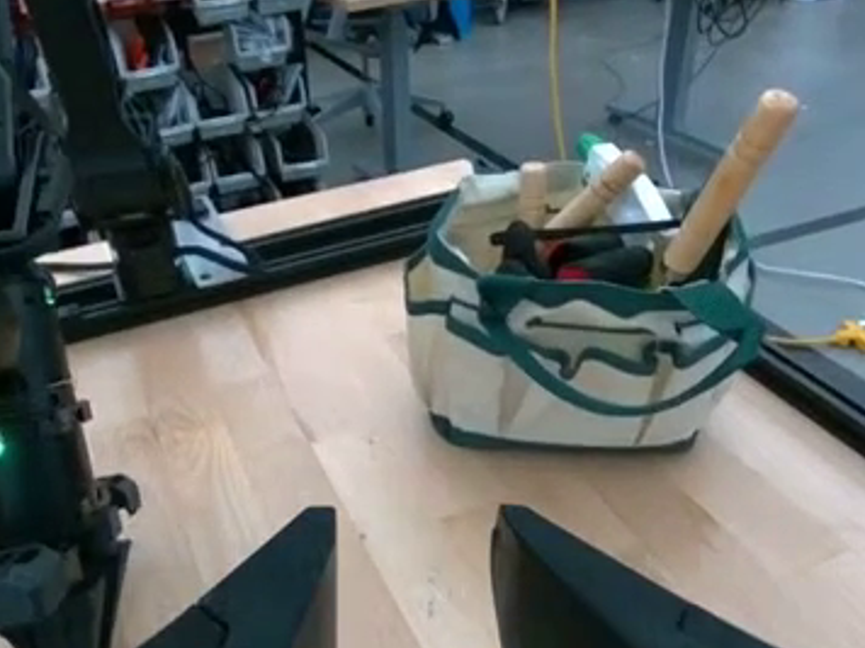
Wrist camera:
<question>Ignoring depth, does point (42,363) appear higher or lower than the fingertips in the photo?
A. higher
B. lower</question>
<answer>A</answer>
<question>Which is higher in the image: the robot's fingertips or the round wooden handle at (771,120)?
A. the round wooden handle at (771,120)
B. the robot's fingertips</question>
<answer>A</answer>
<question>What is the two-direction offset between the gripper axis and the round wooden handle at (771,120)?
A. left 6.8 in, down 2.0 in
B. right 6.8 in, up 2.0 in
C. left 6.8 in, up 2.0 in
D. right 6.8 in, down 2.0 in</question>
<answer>B</answer>
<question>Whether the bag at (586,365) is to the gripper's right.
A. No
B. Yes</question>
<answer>B</answer>
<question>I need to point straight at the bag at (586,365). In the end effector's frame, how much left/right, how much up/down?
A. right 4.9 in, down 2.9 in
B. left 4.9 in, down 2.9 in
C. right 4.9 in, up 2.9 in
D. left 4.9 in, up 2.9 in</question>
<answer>A</answer>
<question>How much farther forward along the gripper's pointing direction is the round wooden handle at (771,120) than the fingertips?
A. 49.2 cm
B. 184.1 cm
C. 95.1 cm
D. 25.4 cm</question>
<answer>D</answer>
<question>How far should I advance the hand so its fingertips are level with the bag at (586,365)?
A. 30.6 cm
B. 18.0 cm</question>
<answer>A</answer>
